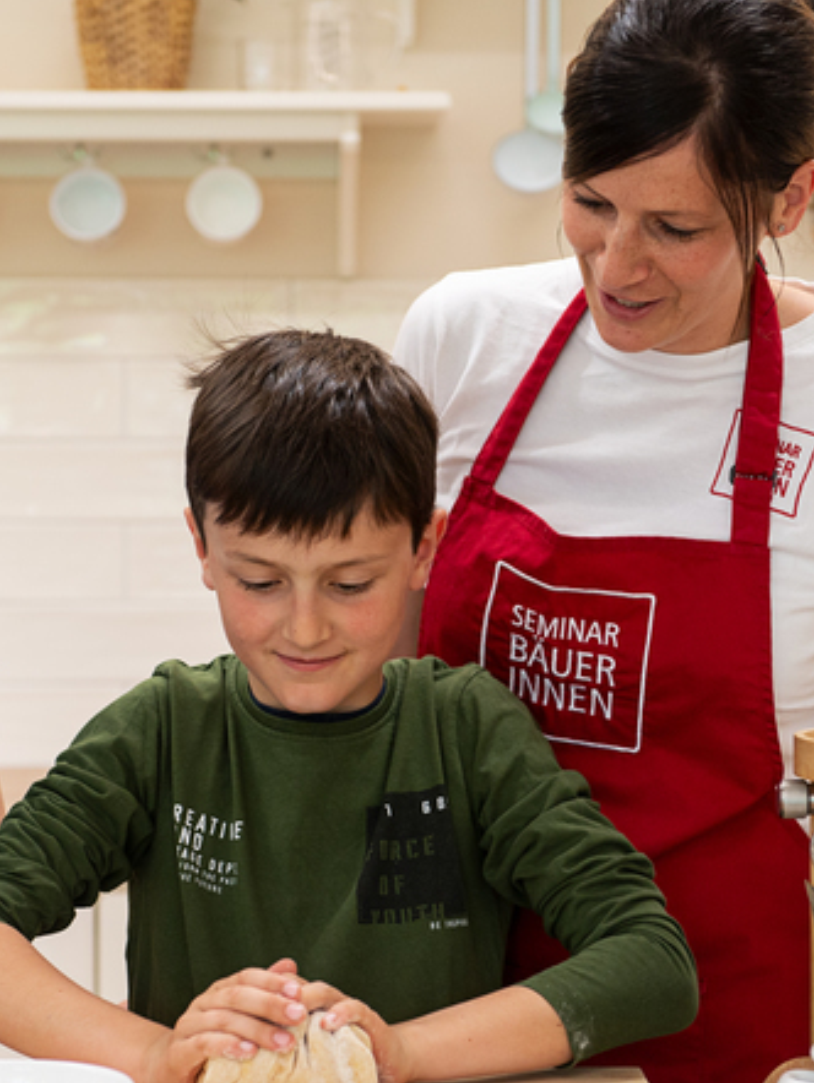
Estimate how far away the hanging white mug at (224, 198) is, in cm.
256.8
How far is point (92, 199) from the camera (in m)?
2.56
